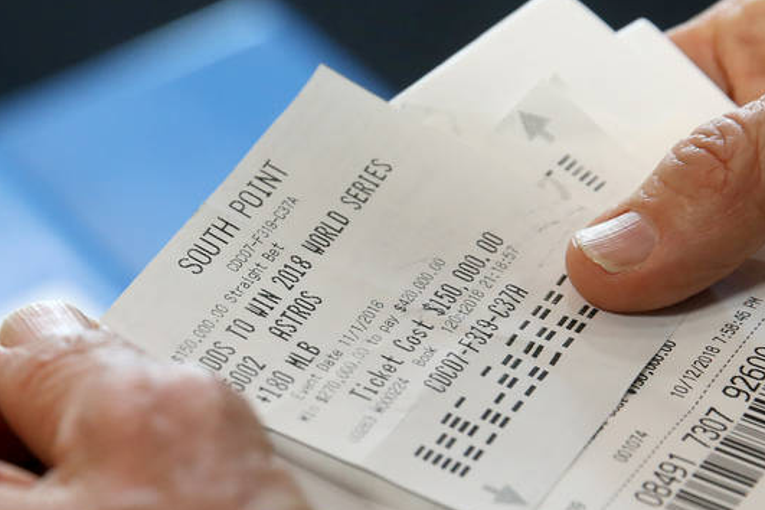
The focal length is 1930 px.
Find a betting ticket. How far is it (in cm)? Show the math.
Position in the image: (396, 306)
Opposite edges: (200, 211), (610, 409)
Apparent size = √((610 - 200)² + (409 - 211)²) = 455 px
Real size ≈ 9.3 cm
Depth = focal length × real size / apparent size = 1930 × 9.3 / 455 = 39.4 cm
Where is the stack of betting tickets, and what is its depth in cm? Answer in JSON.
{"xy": [657, 421], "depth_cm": 38.7}
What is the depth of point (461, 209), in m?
0.410
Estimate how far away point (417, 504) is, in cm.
37.6
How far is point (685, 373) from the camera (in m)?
0.395
